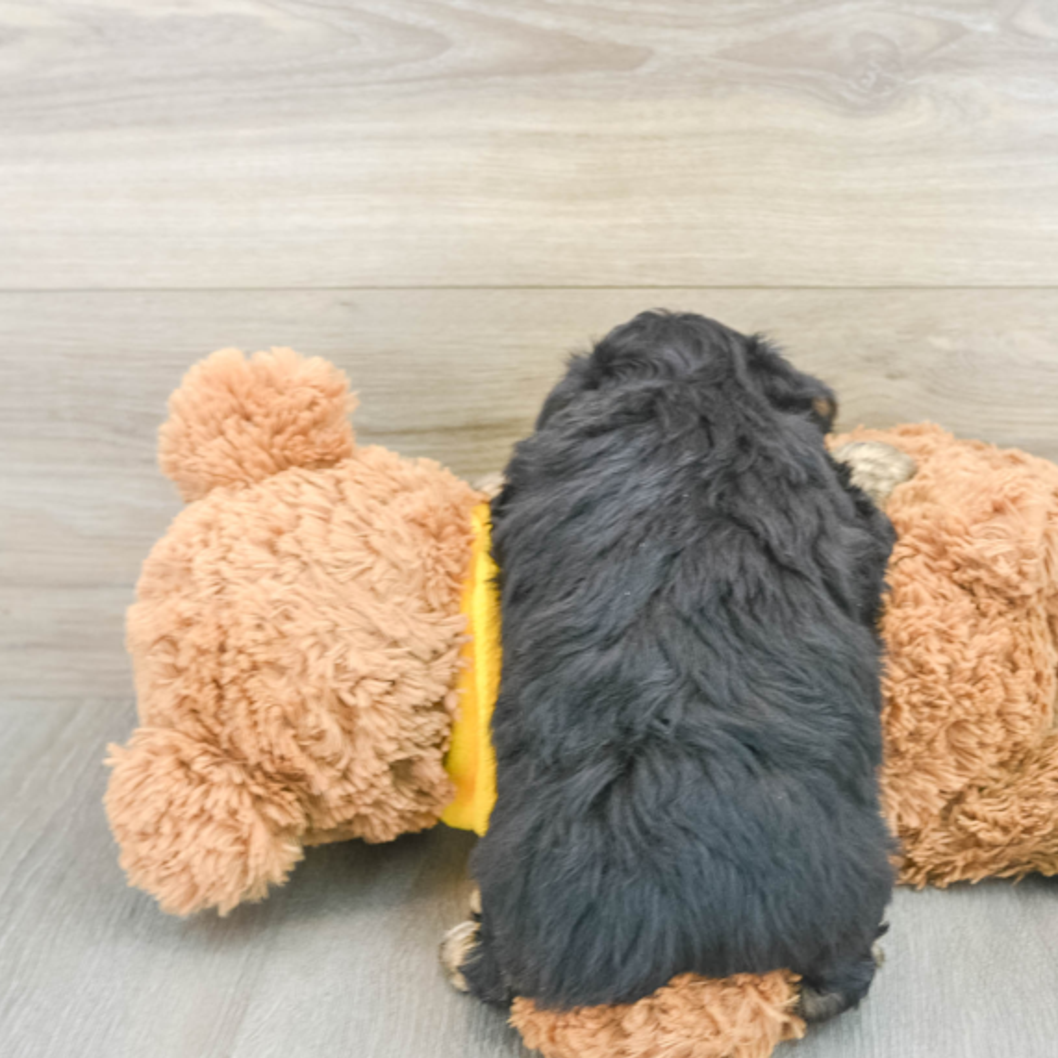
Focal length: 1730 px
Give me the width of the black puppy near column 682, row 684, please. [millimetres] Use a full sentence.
The estimated width of the black puppy near column 682, row 684 is 134 millimetres.
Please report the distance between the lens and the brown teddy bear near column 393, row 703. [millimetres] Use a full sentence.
From the viewpoint of this photo, the brown teddy bear near column 393, row 703 is 674 millimetres away.
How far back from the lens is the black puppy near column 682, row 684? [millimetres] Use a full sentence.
The estimated depth of the black puppy near column 682, row 684 from the camera is 609 millimetres.
